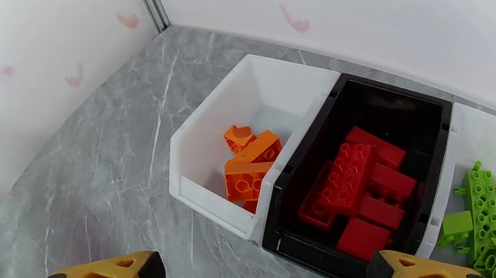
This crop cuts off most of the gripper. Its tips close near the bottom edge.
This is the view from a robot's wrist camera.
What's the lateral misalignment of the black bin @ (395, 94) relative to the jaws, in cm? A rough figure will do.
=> right 12cm
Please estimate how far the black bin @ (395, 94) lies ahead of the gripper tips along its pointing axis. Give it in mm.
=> 182mm
